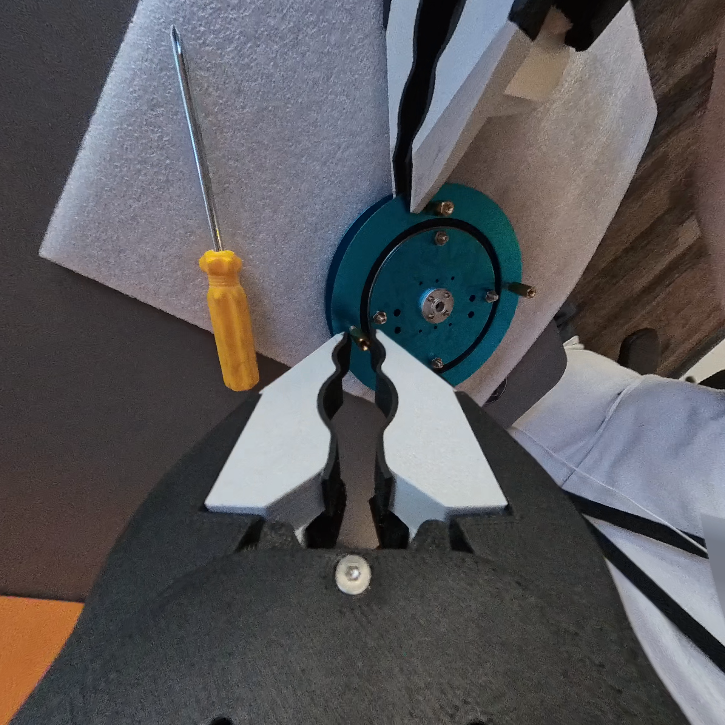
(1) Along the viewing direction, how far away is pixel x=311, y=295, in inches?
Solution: 6.7
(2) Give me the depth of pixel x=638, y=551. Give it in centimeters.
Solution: 27.9
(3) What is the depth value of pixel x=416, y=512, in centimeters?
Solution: 6.8
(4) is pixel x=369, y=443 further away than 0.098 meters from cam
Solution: yep
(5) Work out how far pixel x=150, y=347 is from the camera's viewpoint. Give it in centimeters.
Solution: 15.4
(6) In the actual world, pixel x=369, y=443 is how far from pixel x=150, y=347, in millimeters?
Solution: 158
